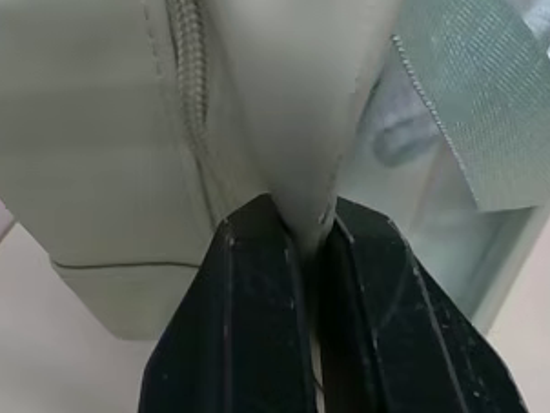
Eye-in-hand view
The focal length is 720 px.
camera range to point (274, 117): 84 mm
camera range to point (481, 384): 66 mm
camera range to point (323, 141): 81 mm
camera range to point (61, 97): 109 mm
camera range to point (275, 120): 84 mm
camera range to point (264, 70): 82 mm
